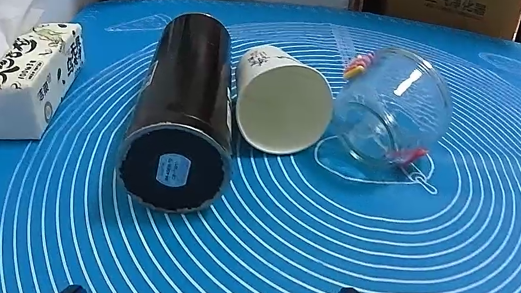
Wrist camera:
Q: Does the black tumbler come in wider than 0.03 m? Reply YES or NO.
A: YES
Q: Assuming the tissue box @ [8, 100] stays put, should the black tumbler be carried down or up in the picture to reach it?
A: up
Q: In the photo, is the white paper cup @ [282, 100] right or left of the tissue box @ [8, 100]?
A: right
